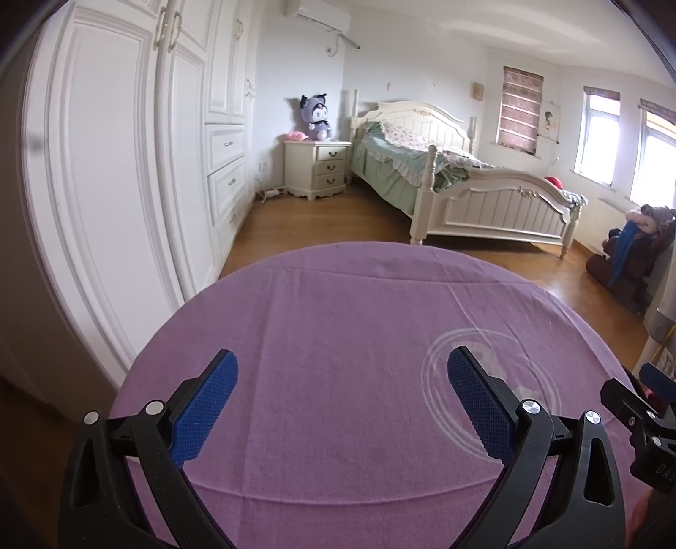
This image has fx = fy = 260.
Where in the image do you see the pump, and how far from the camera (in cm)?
I don't see any pump in this image.
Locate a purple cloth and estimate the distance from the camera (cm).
338,338, 23.6cm
